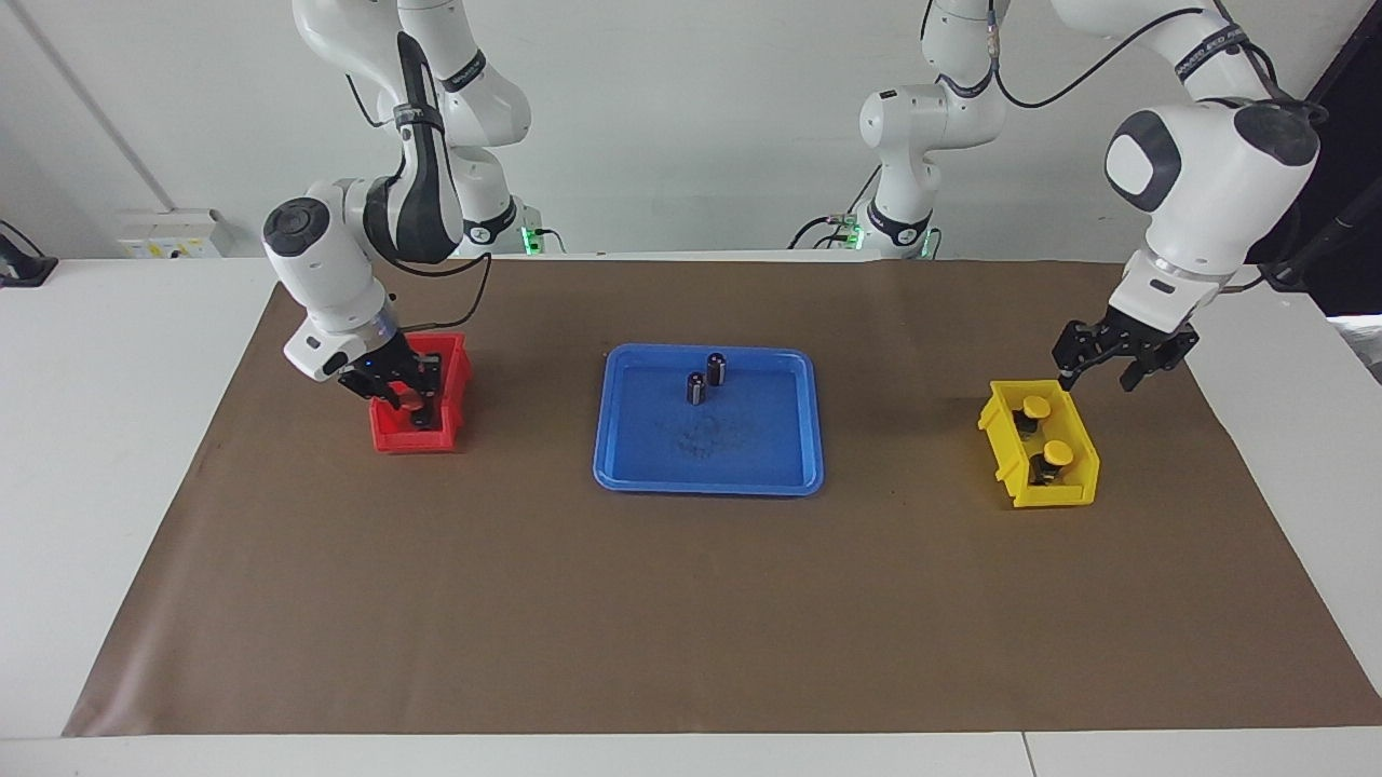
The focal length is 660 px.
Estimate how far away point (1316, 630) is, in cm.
86.9
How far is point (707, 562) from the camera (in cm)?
90.5
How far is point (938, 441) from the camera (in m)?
1.018
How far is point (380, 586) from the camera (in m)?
0.879
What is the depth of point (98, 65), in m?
1.525
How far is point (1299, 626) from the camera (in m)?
0.875
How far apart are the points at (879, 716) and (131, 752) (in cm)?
86.7
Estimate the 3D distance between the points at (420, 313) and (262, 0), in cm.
88.6
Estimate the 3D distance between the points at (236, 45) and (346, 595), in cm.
135.2
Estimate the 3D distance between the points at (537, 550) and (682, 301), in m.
0.507
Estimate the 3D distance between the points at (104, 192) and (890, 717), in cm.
229.0
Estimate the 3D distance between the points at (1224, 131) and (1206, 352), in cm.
72.1
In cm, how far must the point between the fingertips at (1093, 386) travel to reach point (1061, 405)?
17.0
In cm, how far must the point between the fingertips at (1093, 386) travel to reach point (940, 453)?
23.6
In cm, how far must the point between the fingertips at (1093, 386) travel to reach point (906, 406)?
27.8
